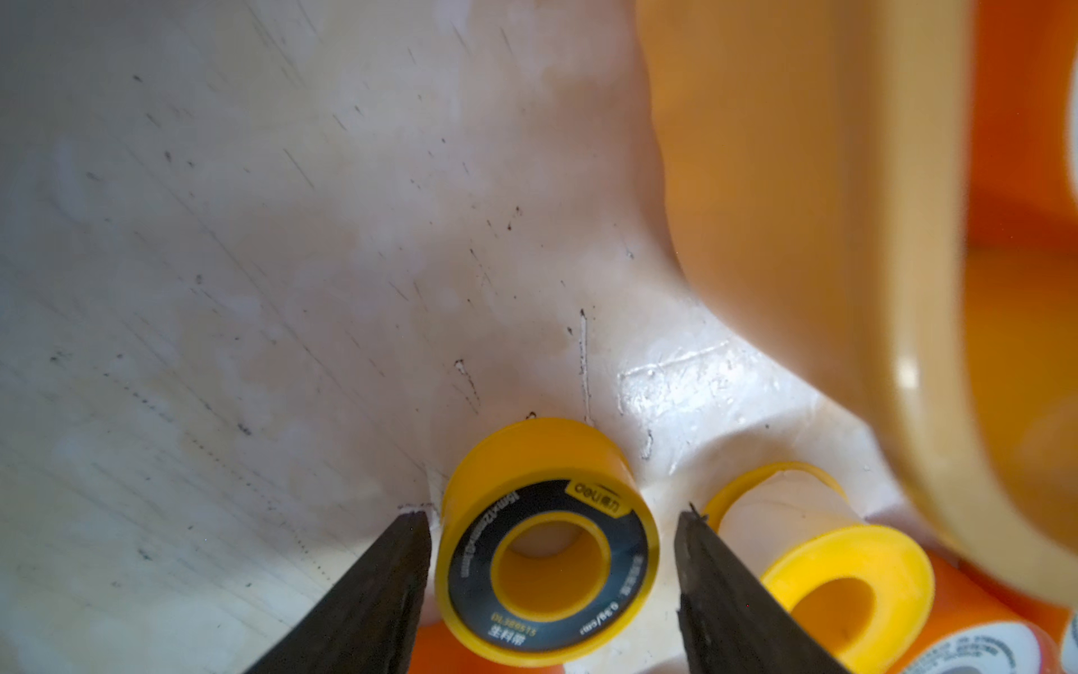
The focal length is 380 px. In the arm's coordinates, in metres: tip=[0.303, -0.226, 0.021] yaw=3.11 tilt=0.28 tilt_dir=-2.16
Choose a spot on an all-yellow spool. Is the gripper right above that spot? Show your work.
All-yellow spool: at (817, 555)
Going straight down, the gripper lands at: (542, 538)
Offset right in the image ≈ 0.062 m
Offset up in the image ≈ 0.003 m
Image right, in the arm's axes = (cos(yaw), sin(yaw)) = (cos(3.11), sin(3.11)) = (-1.000, 0.032)
Image up, in the arm's axes = (-sin(yaw), cos(yaw)) = (-0.032, -1.000)
Move = offset right × image right + offset up × image up = 0.062 × (-1.000, 0.032) + 0.003 × (-0.032, -1.000) = (-0.062, -0.001) m
Target = tip + move = (0.303, -0.226) + (-0.062, -0.001) = (0.241, -0.227) m
Length of the move = √((-0.062)² + (-0.001)²) = 0.062 m
Lined up (within 0.02 m)? 0.062 ≥ 0.02, so no
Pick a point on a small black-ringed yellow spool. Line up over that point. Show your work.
Small black-ringed yellow spool: at (548, 548)
Going straight down, the gripper lands at: (542, 538)
Offset right in the image ≈ 0.002 m
Offset up in the image ≈ -0.004 m
Image right, in the arm's axes = (cos(yaw), sin(yaw)) = (cos(3.11), sin(3.11)) = (-1.000, 0.032)
Image up, in the arm's axes = (-sin(yaw), cos(yaw)) = (-0.032, -1.000)
Move = offset right × image right + offset up × image up = 0.002 × (-1.000, 0.032) + (-0.004) × (-0.032, -1.000) = (-0.002, 0.004) m
Target = tip + move = (0.303, -0.226) + (-0.002, 0.004) = (0.301, -0.222) m
Length of the move = √((-0.002)² + 0.004²) = 0.004 m
Lined up before the move (within 0.02 m)? 0.004 < 0.02, so yes
